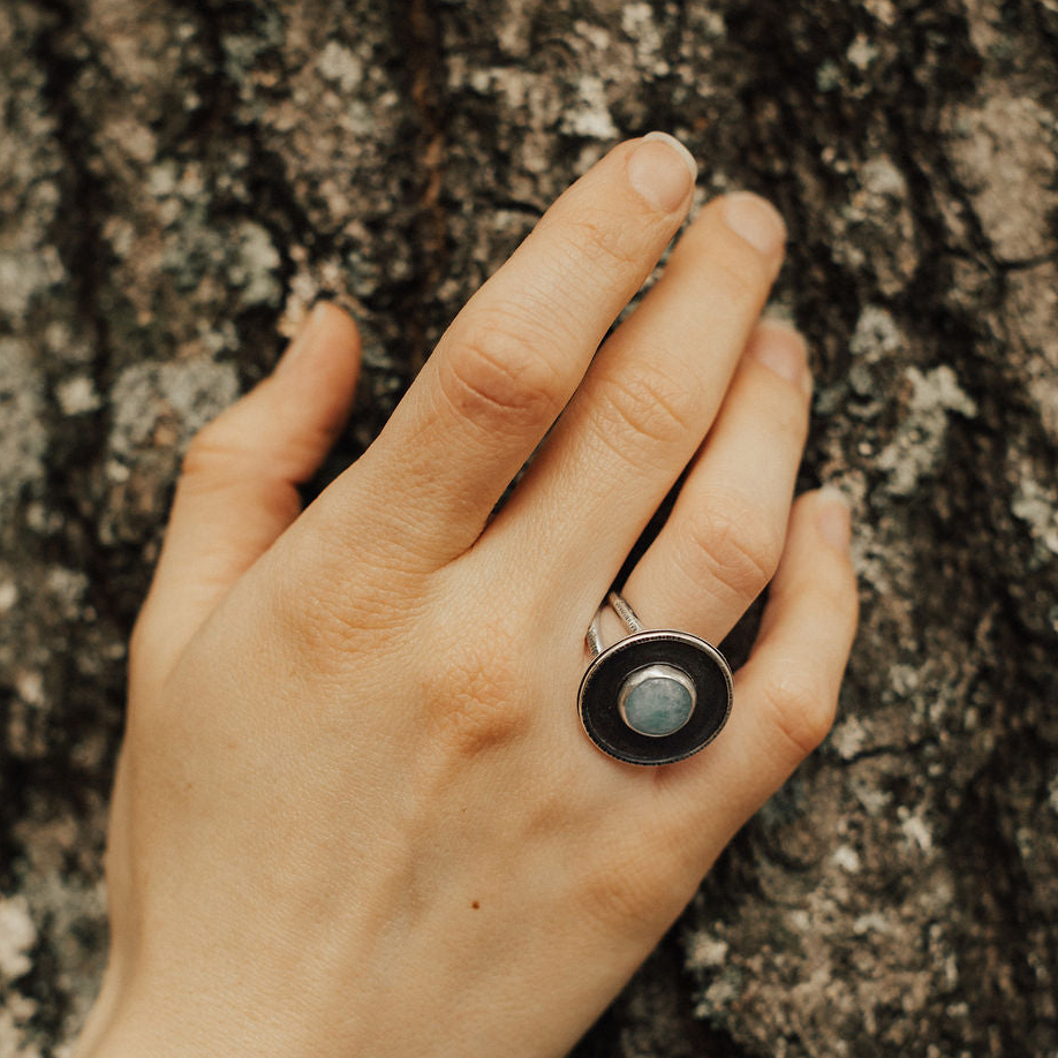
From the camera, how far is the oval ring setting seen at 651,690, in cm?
22 centimetres.

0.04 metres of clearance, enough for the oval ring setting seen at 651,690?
Yes.

